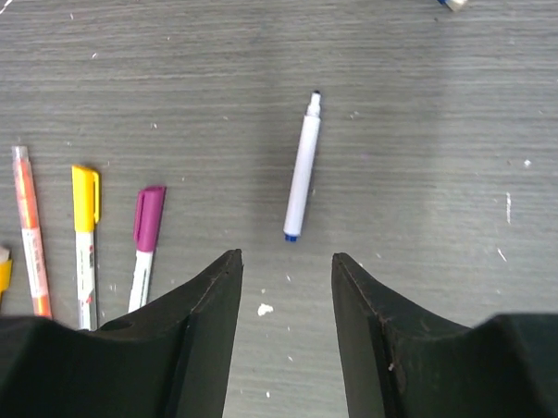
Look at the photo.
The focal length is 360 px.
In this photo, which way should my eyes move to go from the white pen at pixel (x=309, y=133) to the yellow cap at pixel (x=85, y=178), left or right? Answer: Left.
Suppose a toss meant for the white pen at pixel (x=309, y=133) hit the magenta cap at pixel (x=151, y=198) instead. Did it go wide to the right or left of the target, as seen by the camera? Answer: Left.
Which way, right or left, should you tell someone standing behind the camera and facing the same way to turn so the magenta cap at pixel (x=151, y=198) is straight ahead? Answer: Left.
